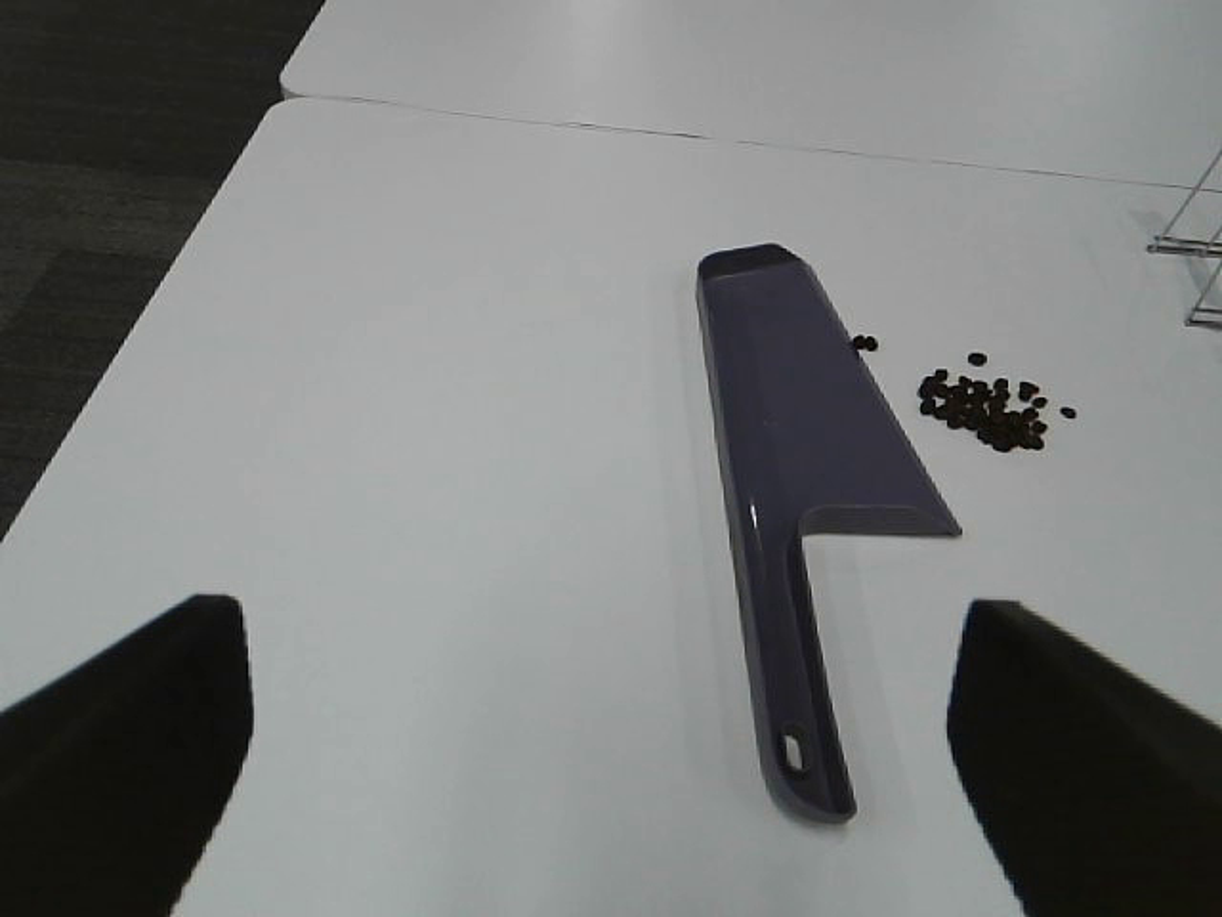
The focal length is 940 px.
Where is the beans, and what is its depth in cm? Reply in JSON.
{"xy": [986, 405], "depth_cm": 49.1}
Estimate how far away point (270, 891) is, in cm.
31.8
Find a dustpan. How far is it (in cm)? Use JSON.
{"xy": [793, 459], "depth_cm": 45.3}
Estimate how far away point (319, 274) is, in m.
0.525
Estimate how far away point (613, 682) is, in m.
0.375
